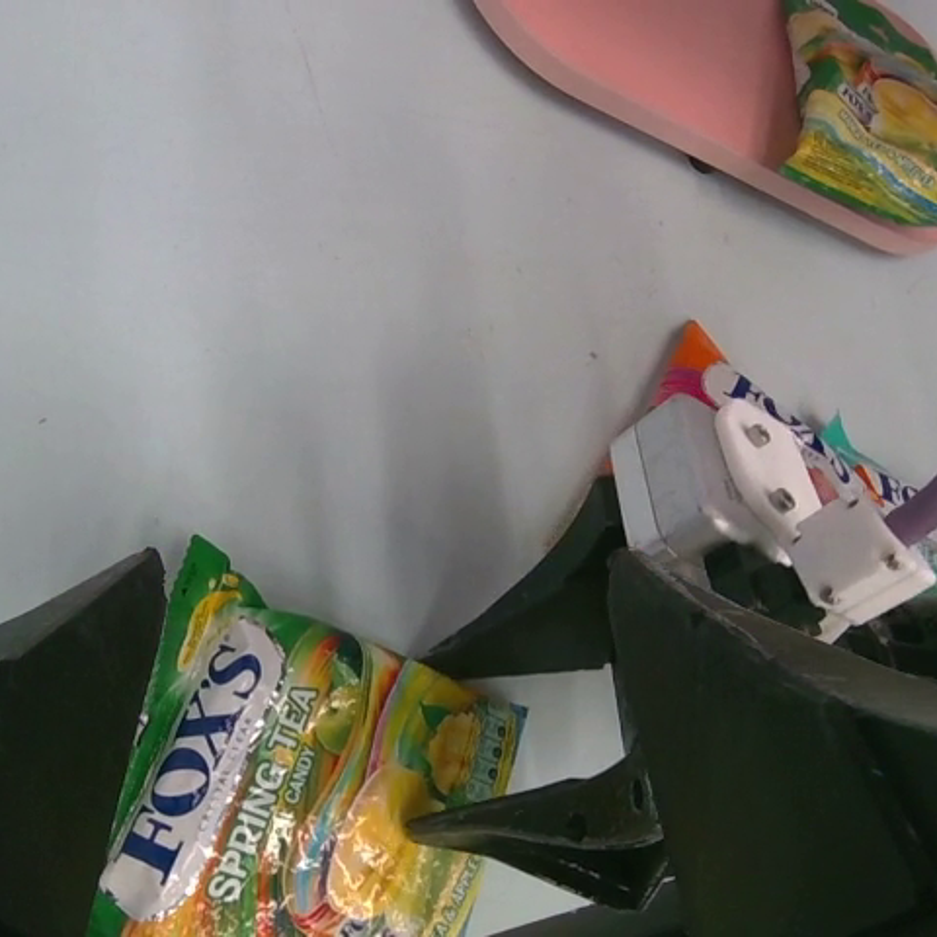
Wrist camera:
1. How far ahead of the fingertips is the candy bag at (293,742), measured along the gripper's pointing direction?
0.015 metres
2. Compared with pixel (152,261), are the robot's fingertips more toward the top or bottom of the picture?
bottom
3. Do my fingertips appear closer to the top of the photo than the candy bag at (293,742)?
yes
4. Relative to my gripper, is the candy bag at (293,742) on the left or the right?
left
